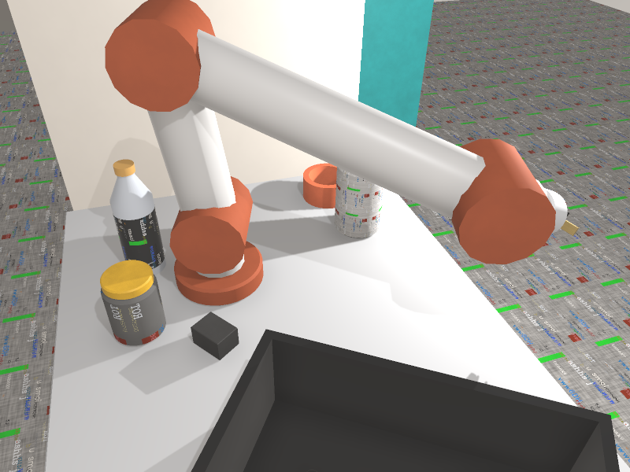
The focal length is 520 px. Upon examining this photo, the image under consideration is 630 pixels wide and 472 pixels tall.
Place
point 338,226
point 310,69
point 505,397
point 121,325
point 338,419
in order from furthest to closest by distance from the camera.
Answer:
point 310,69, point 338,226, point 121,325, point 338,419, point 505,397

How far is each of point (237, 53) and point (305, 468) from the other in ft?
1.618

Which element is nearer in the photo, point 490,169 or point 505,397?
point 505,397

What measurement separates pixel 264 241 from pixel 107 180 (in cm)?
43.8

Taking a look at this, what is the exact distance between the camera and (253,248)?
88.5cm

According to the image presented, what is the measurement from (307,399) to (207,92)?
0.397m

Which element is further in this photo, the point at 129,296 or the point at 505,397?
the point at 129,296

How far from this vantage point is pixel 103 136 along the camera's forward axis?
1097 millimetres

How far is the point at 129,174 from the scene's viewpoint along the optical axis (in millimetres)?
777

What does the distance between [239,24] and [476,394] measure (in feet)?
2.753

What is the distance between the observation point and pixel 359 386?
2.015ft

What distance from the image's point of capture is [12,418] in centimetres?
145.4

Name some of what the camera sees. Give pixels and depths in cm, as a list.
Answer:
- jar (357, 205): 92.0 cm
- bottle (136, 218): 80.3 cm

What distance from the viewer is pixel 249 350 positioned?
752 mm

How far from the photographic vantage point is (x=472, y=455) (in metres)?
0.624

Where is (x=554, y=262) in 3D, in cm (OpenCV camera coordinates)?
(93.5, 10.3, 203.8)

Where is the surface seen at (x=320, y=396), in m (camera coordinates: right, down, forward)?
(0.006, 0.200, 0.649)

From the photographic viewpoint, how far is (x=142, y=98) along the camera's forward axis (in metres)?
0.627
